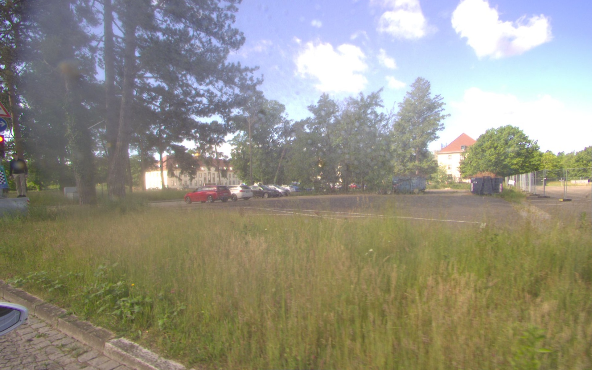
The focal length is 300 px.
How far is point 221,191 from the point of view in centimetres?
2461

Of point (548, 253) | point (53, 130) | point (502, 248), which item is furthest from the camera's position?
point (53, 130)

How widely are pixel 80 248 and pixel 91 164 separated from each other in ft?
39.7

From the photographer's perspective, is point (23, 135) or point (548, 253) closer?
point (548, 253)

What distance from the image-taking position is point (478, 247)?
447 cm

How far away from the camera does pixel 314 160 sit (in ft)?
96.0

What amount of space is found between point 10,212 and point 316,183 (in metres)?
27.3

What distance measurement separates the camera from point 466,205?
17210 mm

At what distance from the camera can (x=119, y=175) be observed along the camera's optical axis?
48.9ft

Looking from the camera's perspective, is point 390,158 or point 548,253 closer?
point 548,253

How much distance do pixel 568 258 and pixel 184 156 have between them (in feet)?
139

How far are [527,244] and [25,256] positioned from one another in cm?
824

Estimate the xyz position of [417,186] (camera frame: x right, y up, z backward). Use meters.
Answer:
(12.01, 0.42, -30.05)

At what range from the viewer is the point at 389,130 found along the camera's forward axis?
29051 millimetres

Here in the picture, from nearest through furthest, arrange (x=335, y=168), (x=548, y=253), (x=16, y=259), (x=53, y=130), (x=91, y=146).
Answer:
(x=548, y=253), (x=16, y=259), (x=91, y=146), (x=335, y=168), (x=53, y=130)

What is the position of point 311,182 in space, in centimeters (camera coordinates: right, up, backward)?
(162, 84, -3322)

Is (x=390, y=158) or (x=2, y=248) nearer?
(x=2, y=248)

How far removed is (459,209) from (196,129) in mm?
17101

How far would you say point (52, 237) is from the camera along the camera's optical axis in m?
6.96

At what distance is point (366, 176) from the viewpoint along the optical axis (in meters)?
31.3

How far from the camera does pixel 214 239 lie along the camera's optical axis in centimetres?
524

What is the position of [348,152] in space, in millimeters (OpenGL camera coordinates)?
(5209, 3710, -30231)

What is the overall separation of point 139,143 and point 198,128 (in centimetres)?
6408
